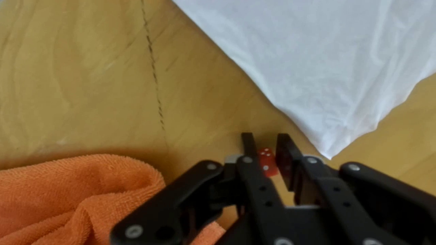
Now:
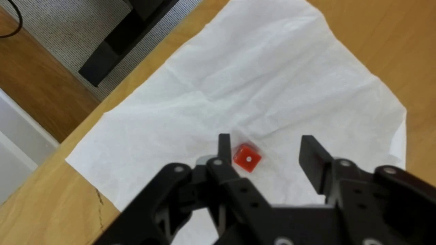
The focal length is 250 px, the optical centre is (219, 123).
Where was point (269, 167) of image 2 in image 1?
out of view
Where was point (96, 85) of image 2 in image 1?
out of view
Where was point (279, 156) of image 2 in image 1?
out of view
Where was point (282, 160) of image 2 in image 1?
out of view
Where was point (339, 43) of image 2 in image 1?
out of view
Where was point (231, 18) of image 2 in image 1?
out of view
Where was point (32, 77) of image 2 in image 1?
out of view
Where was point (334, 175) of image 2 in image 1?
on the gripper
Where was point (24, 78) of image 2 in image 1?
out of view
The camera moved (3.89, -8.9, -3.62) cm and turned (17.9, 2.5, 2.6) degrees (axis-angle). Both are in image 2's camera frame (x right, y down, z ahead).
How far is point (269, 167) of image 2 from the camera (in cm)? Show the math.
Match in image 1: out of view, so can't triangulate
Depth by eye ≈ 19.1 cm
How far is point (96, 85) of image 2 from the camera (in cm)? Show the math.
Match in image 1: out of view, so can't triangulate
Depth by eye ≈ 83.9 cm
